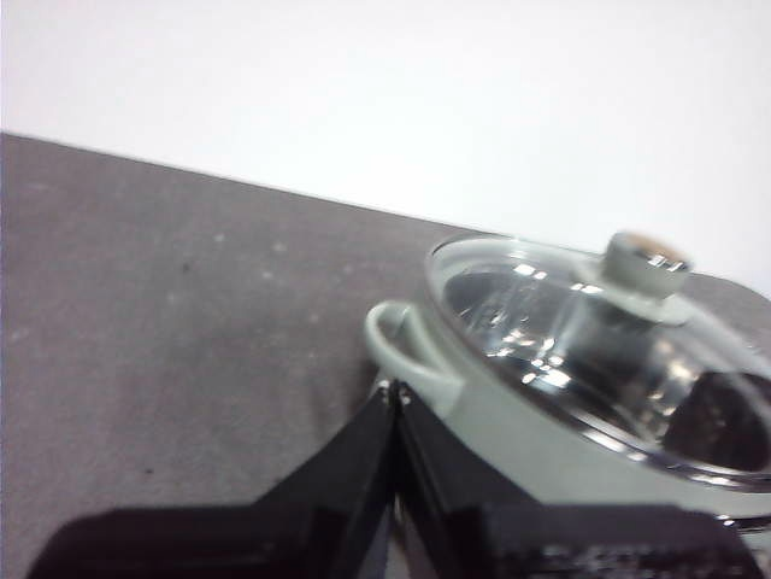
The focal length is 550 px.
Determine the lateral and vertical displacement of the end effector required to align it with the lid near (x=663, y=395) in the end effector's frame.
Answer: Right by 7.6 inches and down by 5.4 inches
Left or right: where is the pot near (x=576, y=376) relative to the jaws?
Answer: Right
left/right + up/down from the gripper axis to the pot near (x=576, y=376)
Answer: Right by 5.4 inches and down by 5.3 inches
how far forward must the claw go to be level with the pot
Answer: 9.9 inches
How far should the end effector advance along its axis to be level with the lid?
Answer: 9.0 inches
